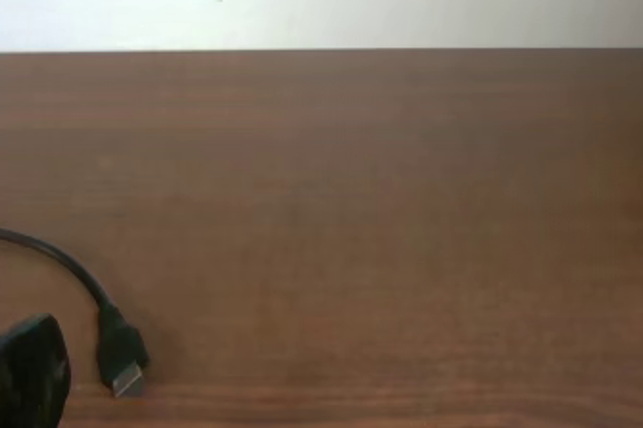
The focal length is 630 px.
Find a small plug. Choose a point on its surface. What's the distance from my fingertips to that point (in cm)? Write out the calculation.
Where the fingertips would meet: at (369, 362), depth ~ 9.5 cm
Small plug: at (121, 356), depth ~ 28.6 cm
Ahead = object depth - fingertip depth = 28.6 - 9.5 = 19.1 cm
Right of the fingertips ~ -11.5 cm
Down from the fingertips ~ 6.8 cm
Distance = sqrt(ahead**2 + right**2 + down**2) = sqrt(19.1**2 + (-11.5)**2 + 6.8**2) = 23.3 cm
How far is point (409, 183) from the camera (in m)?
0.434
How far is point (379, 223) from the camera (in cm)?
39.4
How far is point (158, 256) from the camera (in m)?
0.363
